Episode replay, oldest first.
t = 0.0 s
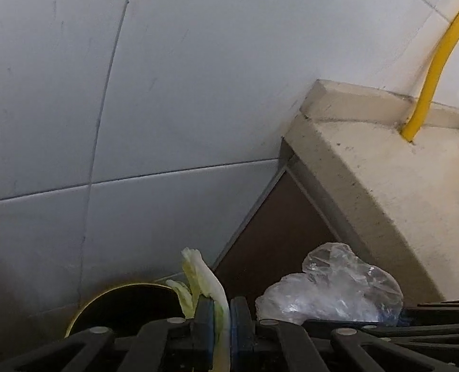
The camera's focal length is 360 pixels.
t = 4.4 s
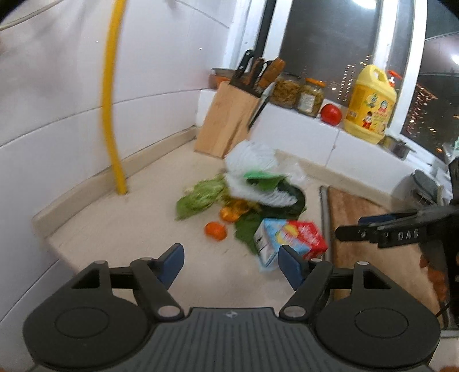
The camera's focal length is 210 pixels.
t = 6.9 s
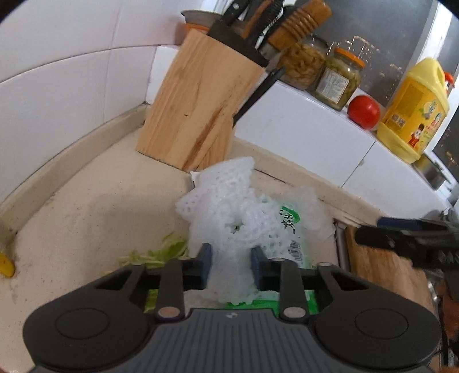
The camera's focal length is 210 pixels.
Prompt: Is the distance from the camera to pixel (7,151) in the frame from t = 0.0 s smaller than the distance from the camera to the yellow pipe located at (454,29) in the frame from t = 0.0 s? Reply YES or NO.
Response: YES

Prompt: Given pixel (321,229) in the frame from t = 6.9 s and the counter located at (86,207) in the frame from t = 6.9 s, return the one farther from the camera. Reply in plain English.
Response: In terms of distance to the camera, between pixel (321,229) in the frame from t = 6.9 s and the counter located at (86,207) in the frame from t = 6.9 s the larger belongs to pixel (321,229) in the frame from t = 6.9 s.

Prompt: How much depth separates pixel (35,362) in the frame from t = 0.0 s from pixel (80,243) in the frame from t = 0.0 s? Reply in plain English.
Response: The distance from the camera to pixel (80,243) in the frame from t = 0.0 s exceeds that to pixel (35,362) in the frame from t = 0.0 s by 271 millimeters.

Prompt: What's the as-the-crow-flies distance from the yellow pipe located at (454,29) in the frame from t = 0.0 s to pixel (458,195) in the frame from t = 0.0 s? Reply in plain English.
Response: The real-world distance between the yellow pipe located at (454,29) in the frame from t = 0.0 s and pixel (458,195) in the frame from t = 0.0 s is approximately 219 millimeters.

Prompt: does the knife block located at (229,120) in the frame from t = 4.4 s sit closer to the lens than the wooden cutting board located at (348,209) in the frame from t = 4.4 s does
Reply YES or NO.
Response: NO

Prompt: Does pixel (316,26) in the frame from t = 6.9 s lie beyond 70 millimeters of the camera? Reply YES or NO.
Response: YES

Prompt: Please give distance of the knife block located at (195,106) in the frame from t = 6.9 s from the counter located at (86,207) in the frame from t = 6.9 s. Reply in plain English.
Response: A straight line from the knife block located at (195,106) in the frame from t = 6.9 s to the counter located at (86,207) in the frame from t = 6.9 s would be 195 millimeters long.

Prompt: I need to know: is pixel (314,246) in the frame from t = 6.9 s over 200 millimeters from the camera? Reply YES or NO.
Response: YES

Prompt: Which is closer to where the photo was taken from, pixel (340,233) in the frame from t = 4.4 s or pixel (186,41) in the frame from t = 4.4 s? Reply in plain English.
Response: Checking pixel (340,233) in the frame from t = 4.4 s against pixel (186,41) in the frame from t = 4.4 s, the one with less depth is pixel (340,233) in the frame from t = 4.4 s.

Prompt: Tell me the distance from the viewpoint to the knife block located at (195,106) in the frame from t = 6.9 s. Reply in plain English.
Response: Seen from the camera, the knife block located at (195,106) in the frame from t = 6.9 s lies at a depth of 267 millimeters.

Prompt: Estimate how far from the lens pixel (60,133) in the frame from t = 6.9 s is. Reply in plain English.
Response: Pixel (60,133) in the frame from t = 6.9 s is at a depth of 206 millimeters.

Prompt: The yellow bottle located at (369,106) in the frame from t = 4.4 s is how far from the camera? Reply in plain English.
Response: The scene depth at the yellow bottle located at (369,106) in the frame from t = 4.4 s is 469 millimeters.

